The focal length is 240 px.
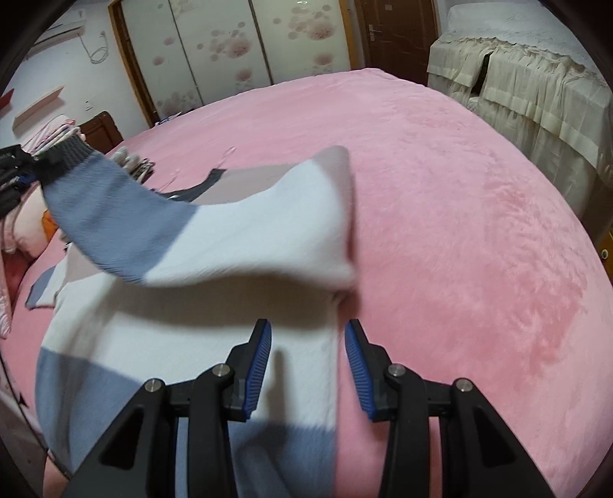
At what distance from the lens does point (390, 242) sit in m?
0.180

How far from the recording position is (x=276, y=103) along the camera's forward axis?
620 mm

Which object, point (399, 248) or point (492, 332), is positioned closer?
point (492, 332)

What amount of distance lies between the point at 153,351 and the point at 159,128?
1.627 metres

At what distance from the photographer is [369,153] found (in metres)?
0.272

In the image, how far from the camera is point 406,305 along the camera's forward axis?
148mm

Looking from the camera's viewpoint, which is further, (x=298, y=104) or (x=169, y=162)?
(x=298, y=104)

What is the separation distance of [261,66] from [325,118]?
6.022 ft

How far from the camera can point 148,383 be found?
2.47 inches

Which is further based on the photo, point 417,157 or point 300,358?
point 417,157

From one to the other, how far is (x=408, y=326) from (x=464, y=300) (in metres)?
0.047

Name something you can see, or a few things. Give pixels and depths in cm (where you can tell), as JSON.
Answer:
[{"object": "sleeve", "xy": [126, 226]}, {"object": "pink bedspread", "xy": [459, 211], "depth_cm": 18.5}, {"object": "sweater", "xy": [183, 345], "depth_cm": 15.3}]

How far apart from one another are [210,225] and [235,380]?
0.168 metres

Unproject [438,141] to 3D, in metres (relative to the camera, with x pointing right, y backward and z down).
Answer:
(0.194, -0.274, -0.181)

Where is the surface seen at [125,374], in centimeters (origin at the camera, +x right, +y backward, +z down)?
(-15.8, -14.0, 9.6)

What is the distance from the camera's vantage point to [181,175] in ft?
1.263

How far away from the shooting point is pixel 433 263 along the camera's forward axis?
0.527ft

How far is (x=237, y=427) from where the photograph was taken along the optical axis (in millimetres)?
112
